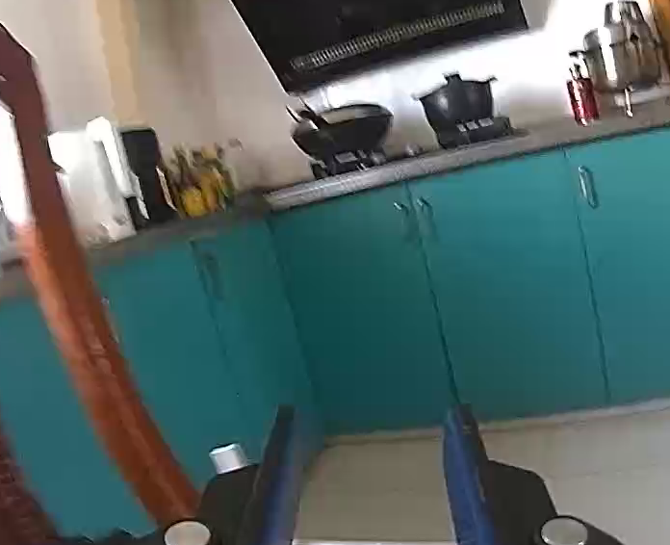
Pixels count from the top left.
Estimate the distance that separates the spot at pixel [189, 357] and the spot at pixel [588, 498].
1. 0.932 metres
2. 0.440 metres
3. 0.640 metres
1. 0.932 metres
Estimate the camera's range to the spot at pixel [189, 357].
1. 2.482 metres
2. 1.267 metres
2. 1.267 metres
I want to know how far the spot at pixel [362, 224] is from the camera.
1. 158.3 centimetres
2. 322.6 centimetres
1. 158.3 centimetres
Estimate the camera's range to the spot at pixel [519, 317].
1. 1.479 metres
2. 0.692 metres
1. 1.479 metres
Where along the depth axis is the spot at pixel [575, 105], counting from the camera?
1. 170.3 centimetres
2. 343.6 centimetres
1. 170.3 centimetres
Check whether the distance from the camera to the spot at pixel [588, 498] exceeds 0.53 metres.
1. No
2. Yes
2. Yes
